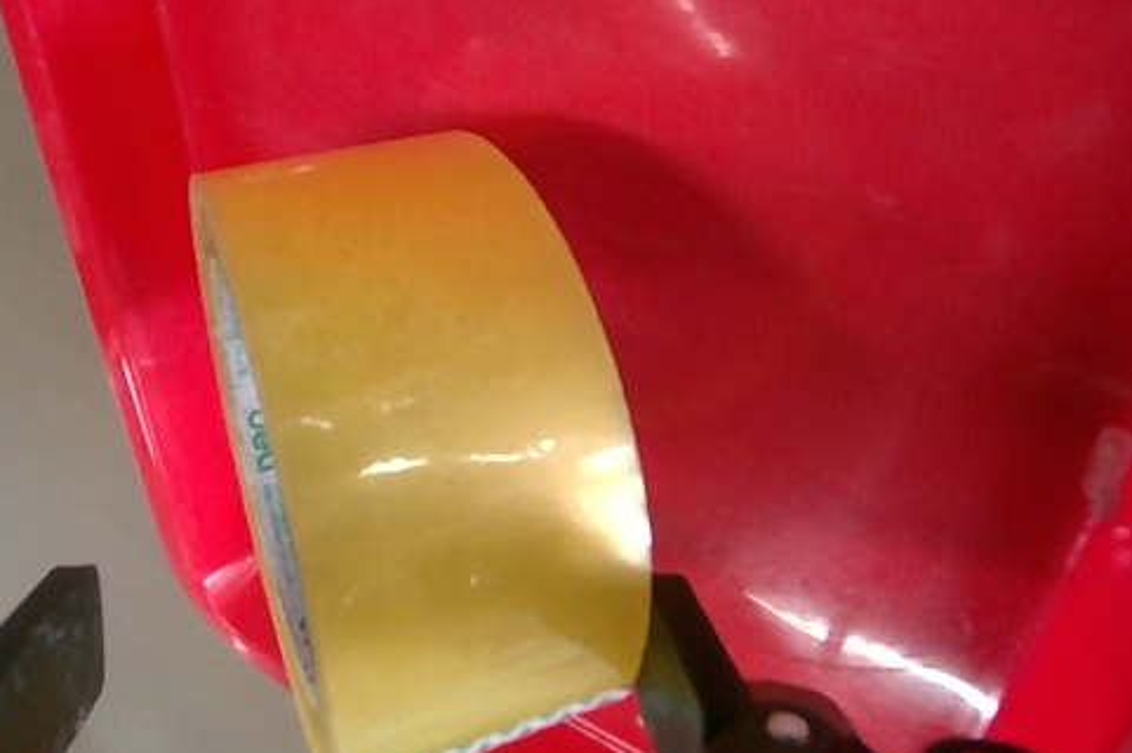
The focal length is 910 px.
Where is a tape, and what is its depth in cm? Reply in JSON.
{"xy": [441, 476], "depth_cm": 12.2}
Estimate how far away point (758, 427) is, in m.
0.184
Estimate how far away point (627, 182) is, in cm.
17.5
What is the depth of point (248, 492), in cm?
21.6
